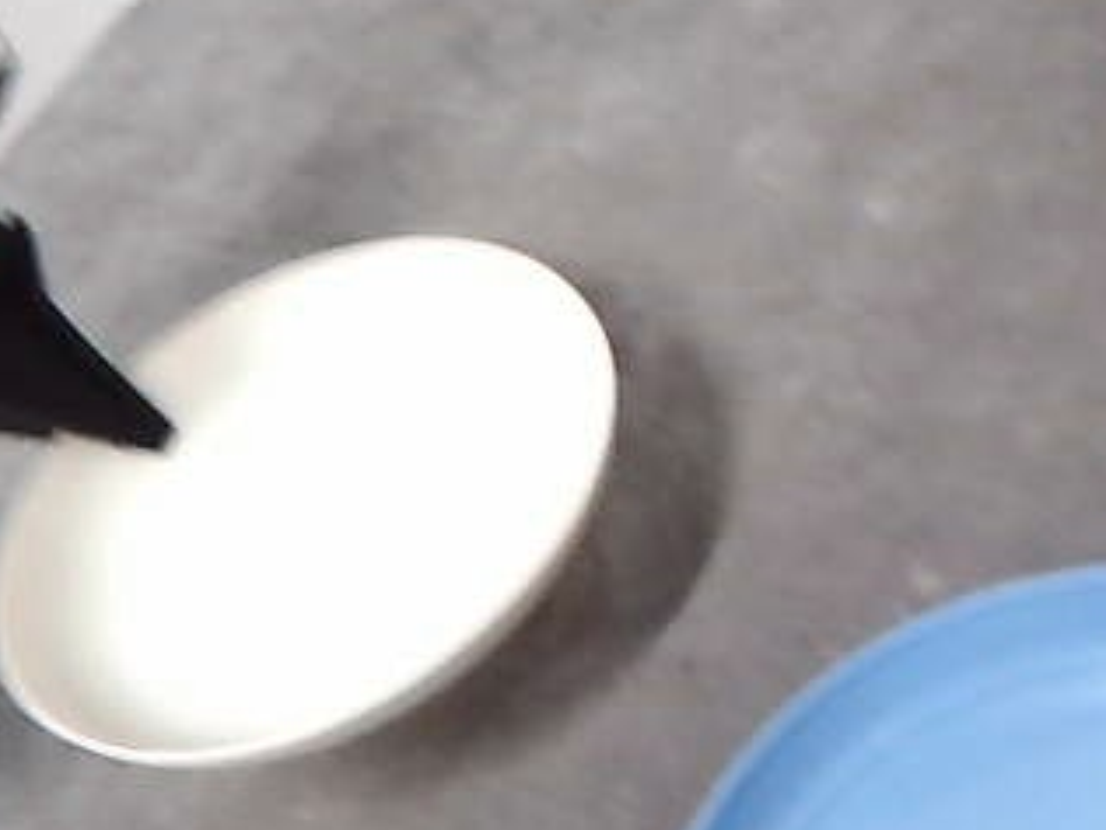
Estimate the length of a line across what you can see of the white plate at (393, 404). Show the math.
Actual size ≈ 19.3 cm
Edges: (61, 733), (559, 277)
Size in pixels = √((559 - 61)² + (733 - 277)²) = 675 px
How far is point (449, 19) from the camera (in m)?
0.672
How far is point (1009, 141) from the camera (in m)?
0.480
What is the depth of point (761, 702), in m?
0.409
